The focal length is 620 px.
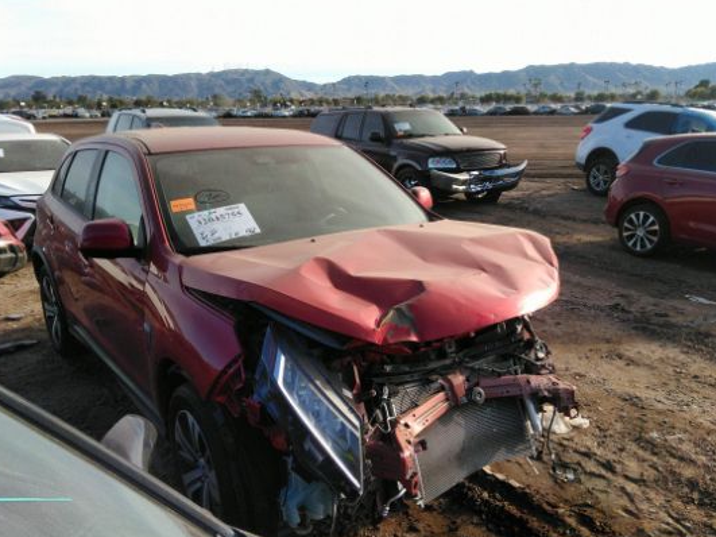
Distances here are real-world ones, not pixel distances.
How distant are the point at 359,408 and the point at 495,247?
1.20 metres

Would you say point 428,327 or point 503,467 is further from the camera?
point 503,467

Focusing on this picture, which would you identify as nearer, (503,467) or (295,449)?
(295,449)

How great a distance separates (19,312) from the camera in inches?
257

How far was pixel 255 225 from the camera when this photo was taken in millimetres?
3464

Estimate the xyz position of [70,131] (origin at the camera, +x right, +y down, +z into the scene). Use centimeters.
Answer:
(-1965, -935, 4354)

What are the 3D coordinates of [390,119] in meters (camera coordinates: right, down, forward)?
(0.61, -2.80, 11.80)

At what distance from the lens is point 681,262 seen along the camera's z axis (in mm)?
7892

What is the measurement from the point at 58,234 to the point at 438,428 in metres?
3.44

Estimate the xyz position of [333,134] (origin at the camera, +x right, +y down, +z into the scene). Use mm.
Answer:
(-489, -2723, 12770)

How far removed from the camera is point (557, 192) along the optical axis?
1298 centimetres

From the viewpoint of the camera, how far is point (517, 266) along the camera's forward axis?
3.06 m

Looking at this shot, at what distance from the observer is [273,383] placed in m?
2.39

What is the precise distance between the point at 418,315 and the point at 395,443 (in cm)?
53

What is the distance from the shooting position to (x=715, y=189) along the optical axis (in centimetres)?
740

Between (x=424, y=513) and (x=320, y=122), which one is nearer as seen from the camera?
(x=424, y=513)

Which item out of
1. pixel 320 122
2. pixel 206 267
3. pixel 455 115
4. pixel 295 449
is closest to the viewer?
pixel 295 449

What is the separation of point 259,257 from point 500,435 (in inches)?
57.6

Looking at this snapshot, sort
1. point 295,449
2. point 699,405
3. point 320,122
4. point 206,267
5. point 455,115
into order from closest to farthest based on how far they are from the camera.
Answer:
point 295,449, point 206,267, point 699,405, point 320,122, point 455,115

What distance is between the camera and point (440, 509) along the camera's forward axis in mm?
3162

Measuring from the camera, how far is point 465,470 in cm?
285

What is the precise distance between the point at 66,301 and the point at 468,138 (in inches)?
341

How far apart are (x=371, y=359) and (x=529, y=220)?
8.17 meters
